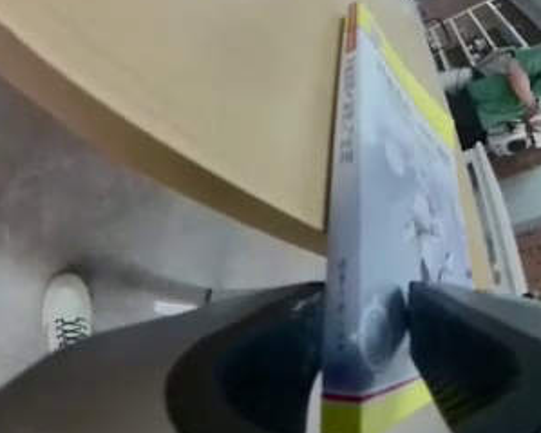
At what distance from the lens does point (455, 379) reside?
6.8cm

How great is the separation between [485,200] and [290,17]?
1.29 metres

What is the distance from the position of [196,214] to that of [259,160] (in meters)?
0.85

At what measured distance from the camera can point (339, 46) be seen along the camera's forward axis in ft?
0.53

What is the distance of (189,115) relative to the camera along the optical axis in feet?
0.27

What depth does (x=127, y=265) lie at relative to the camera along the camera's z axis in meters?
0.76

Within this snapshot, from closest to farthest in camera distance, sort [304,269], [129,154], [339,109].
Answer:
[129,154], [339,109], [304,269]

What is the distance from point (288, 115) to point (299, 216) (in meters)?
0.04

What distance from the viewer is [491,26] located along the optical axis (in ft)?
9.47

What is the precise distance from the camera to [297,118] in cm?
11.5

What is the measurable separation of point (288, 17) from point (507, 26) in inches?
198.24

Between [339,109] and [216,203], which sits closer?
[216,203]

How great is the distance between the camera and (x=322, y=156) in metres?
0.12

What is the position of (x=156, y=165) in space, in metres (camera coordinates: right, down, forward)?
(-0.035, -0.014, 0.084)

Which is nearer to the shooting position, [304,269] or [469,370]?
[469,370]

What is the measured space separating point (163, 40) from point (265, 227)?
7.7cm

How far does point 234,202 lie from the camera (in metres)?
0.10

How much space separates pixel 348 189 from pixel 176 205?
825mm

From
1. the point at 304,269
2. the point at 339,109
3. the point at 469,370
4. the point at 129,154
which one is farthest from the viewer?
the point at 304,269

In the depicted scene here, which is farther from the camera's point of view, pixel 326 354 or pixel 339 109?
pixel 339 109

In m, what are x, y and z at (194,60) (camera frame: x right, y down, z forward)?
(-0.028, -0.050, 0.084)

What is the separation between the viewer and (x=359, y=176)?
11.2 cm

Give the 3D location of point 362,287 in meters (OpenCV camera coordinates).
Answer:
(0.033, 0.028, 0.100)
